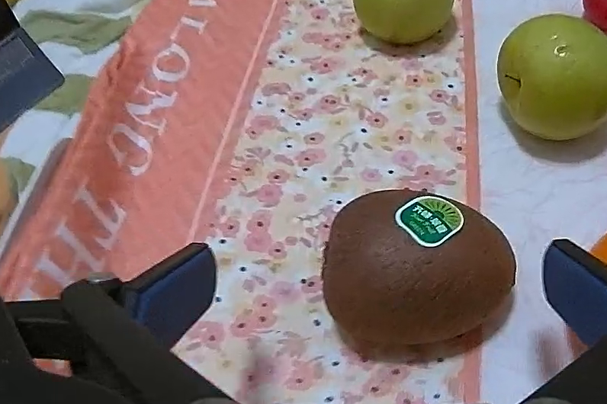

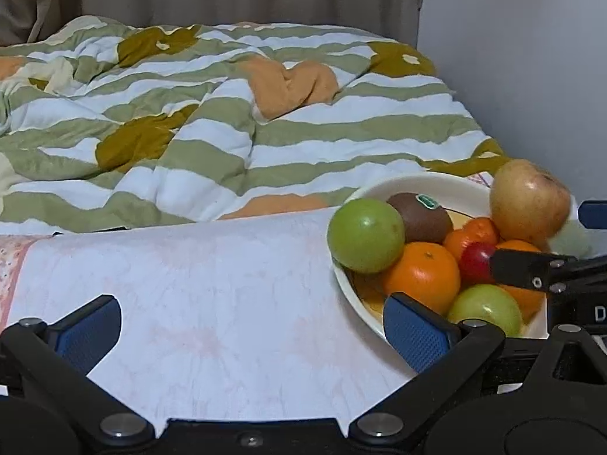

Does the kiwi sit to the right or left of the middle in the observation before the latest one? right
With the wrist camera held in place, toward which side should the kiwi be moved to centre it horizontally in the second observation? left
